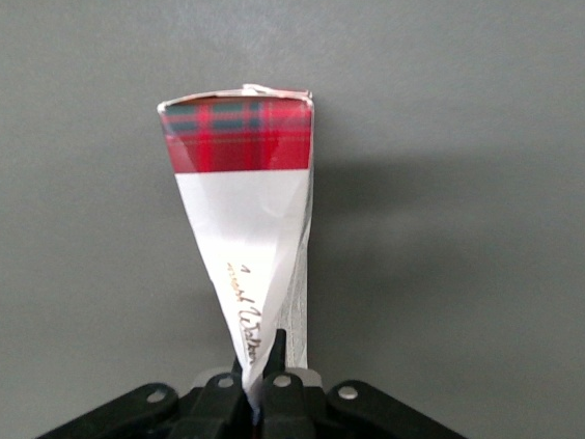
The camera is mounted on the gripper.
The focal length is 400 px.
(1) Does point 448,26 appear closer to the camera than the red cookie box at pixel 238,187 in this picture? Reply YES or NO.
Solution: NO
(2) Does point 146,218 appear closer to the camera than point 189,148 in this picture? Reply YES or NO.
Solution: NO
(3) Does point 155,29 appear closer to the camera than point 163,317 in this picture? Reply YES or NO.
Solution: YES
